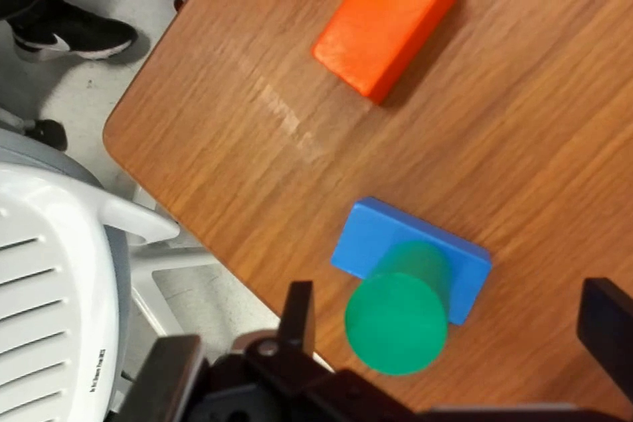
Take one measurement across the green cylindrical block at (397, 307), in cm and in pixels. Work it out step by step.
Physical size ≈ 3.1 cm
Endpoints: (348, 304), (447, 311)
Apparent size = √((447 - 348)² + (311 - 304)²) = 99 px
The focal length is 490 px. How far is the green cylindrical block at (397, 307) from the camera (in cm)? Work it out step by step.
Depth = focal length · physical size / apparent size = 490 · 3.1 / 99 = 15.3 cm
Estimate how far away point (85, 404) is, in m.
0.593
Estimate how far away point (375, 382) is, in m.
0.233
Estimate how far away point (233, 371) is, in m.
0.112
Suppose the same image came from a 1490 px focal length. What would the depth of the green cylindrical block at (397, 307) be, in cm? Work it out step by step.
Depth = focal length · physical size / apparent size = 1490 · 3.1 / 99 = 46.7 cm
